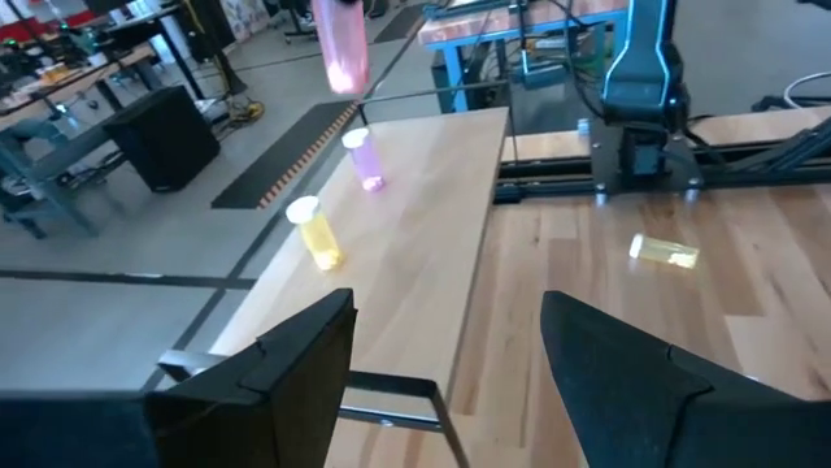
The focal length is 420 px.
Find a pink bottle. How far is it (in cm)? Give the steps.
Pixel: (353, 77)
Edges: (323, 48), (365, 43)
Apparent size = √((365 - 323)² + (48 - 43)²) = 42 px
True size ≈ 2.0 cm
Depth = focal length × true size / apparent size = 420 × 2.0 / 42 = 20.0 cm
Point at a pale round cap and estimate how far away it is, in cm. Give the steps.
Pixel: (304, 207)
Edges: (286, 215), (319, 204)
Apparent size = √((319 - 286)² + (215 - 204)²) = 35 px
True size ≈ 2.9 cm
Depth = focal length × true size / apparent size = 420 × 2.9 / 35 = 34.8 cm
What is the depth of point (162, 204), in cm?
299.5
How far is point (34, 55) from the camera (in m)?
3.163
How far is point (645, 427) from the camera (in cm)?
6.8
